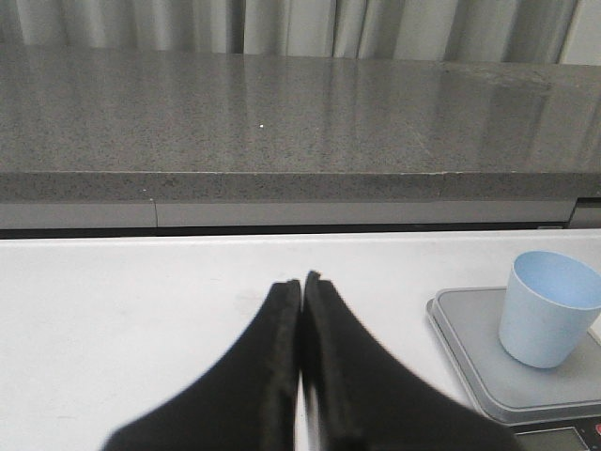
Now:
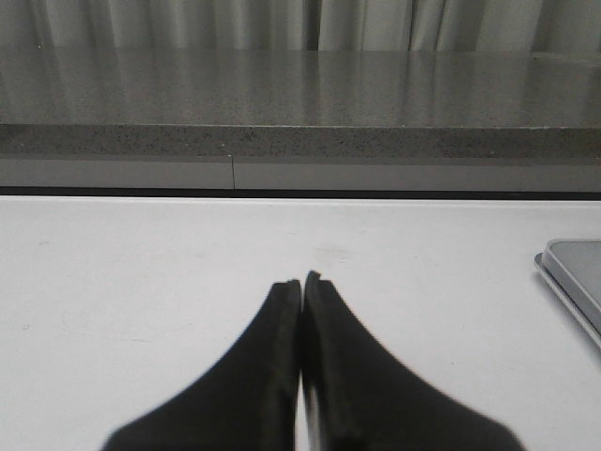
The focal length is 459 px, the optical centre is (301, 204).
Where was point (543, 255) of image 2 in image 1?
[433, 303]
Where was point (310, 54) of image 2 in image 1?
[235, 59]
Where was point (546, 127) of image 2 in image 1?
[443, 172]
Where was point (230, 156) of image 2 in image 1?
[152, 200]
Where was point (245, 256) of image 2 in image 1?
[168, 309]
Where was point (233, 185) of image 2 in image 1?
[155, 223]
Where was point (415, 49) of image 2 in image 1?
[338, 55]
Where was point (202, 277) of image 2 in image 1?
[125, 338]
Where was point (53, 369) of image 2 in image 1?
out of view
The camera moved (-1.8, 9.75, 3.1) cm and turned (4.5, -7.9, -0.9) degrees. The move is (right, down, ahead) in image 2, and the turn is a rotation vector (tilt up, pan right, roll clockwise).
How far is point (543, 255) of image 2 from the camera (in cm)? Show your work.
Match in image 1: (433, 303)
Lens distortion: small
With the camera's turn undone = (433, 303) rotated by (-4.5, 7.9, 0.9) degrees = (507, 351)
Shift in y = 351 − 255 = 96 px
Pixels from centre = 351 − 204 = 147 px
Depth = (focal length × move down − pixels from centre × move ahead) ÷ shift = (459 × 9.75 − 147 × 3.1) ÷ 96 = (4475.25 − 455.7) ÷ 96 = 4019.55 ÷ 96 = 41.9 cm
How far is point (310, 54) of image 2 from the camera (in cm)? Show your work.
Match in image 1: (235, 59)
Lens distortion: small
With the camera's turn undone = (235, 59) rotated by (-4.5, 7.9, 0.9) degrees = (301, 99)
Shift in y = 99 − 54 = 45 px
Pixels from centre = 99 − 204 = -105 px
Depth = (focal length × move down − pixels from centre × move ahead) ÷ shift = (459 × 9.75 − (-105) × 3.1) ÷ 45 = (4475.25 − (-325.5)) ÷ 45 = 4800.75 ÷ 45 = 106.7 cm
